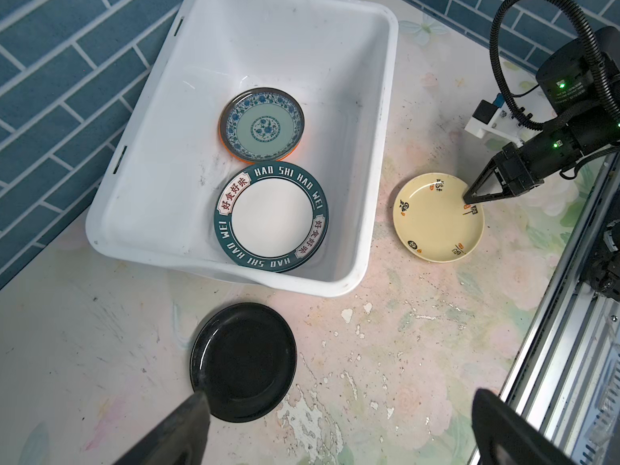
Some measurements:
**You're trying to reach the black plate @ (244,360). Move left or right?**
Left!

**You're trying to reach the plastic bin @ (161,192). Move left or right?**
Left!

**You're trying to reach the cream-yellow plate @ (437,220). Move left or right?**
Right!

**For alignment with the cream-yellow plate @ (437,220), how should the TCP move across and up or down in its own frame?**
In the tool frame, pointing the fingers straight at the cream-yellow plate @ (437,220) calls for a shift of 17.8 centimetres right and 8.4 centimetres down.

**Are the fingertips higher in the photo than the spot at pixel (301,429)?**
Yes.

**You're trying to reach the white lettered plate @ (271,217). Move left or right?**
Left!

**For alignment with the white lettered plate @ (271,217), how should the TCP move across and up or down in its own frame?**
The gripper should go 10.5 centimetres left and 7.0 centimetres down.

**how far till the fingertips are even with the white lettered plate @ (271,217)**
Roughly 35.5 centimetres ahead of the tips.

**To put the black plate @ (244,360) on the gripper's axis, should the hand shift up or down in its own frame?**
In the gripper's own frame, pointing straight at the black plate @ (244,360) requires the gripper to move down.

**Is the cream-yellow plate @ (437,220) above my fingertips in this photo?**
Yes.

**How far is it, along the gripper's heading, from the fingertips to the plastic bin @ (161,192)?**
Roughly 30.4 centimetres ahead of the tips.

